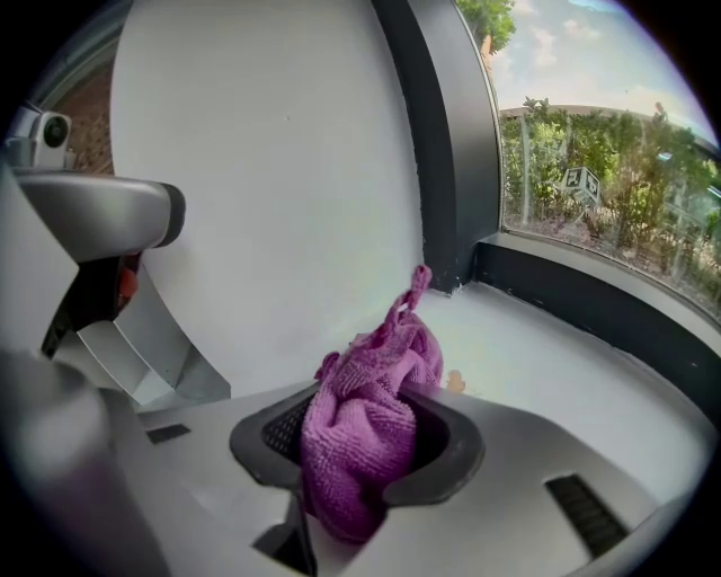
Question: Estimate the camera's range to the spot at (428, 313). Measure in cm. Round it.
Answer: Roughly 17 centimeters.

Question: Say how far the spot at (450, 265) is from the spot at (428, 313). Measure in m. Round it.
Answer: My estimate is 0.06 meters.

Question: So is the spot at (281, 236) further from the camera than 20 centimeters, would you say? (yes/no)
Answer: no

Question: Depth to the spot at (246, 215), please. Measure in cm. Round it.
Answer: I'd estimate 10 centimeters.

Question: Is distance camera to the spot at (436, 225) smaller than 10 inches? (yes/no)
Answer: yes

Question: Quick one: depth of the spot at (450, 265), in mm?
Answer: Maybe 167 millimeters.

